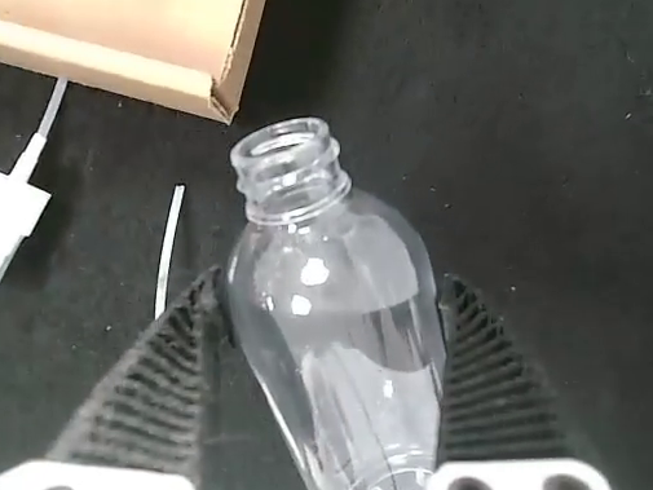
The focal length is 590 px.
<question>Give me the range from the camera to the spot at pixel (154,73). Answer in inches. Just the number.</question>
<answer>6.5</answer>
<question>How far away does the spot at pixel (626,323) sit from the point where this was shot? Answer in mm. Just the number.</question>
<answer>224</answer>
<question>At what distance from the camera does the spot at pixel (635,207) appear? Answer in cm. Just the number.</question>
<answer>22.3</answer>
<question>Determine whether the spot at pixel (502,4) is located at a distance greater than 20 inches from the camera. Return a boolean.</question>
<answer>false</answer>
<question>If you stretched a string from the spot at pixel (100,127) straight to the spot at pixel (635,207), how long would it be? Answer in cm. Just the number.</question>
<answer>20.4</answer>
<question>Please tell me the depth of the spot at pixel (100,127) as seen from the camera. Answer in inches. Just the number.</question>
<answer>8.5</answer>
